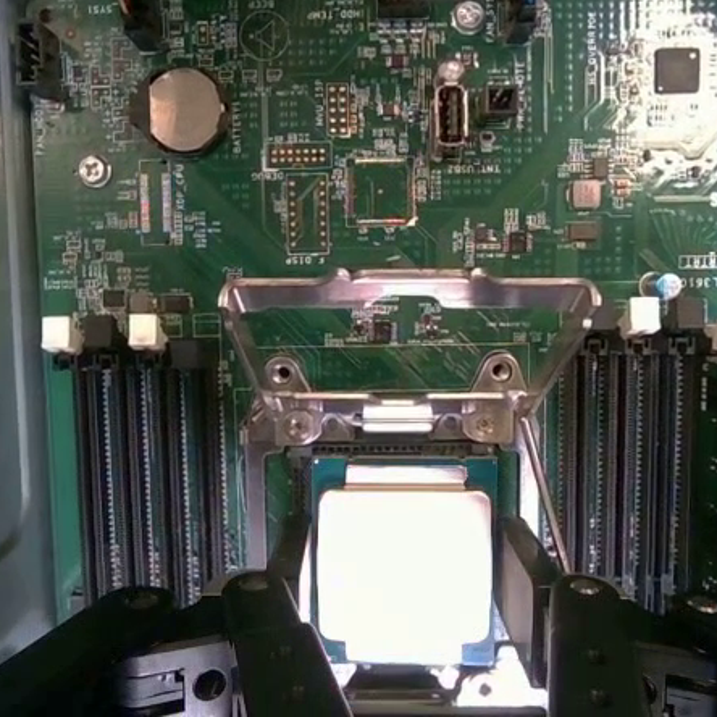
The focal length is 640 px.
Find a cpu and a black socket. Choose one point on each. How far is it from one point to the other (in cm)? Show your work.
Cpu: pixel (402, 577), depth ≈ 14.1 cm
Black socket: pixel (386, 449), depth ≈ 16.0 cm
Offset in the image plane ≈ 2.5 cm
Depth offset = 16.0 − 14.1 = 1.9 cm
Straight-line distance = √(offset in the image plane² + depth offset²) = √(2.5² + 1.9²) = 3.1 cm
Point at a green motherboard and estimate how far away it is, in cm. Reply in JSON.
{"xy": [323, 184], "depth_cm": 16.2}
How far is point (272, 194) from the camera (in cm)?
16.3
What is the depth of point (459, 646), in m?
0.141
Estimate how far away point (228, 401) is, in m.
0.166
